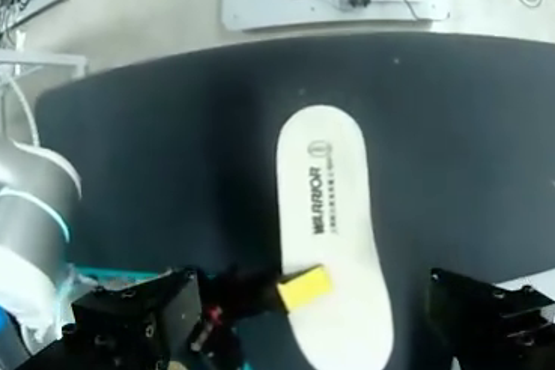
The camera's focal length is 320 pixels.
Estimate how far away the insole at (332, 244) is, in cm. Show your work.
True span ≈ 7.2 cm
Endpoints: (281, 252), (374, 238)
Apparent span = √((374 - 281)² + (252 - 238)²) = 94 px
Distance = focal length · true span / apparent span = 320 · 7.2 / 94 = 24.5 cm
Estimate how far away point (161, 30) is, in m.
1.132
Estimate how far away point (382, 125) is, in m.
0.395
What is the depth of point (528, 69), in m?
0.356
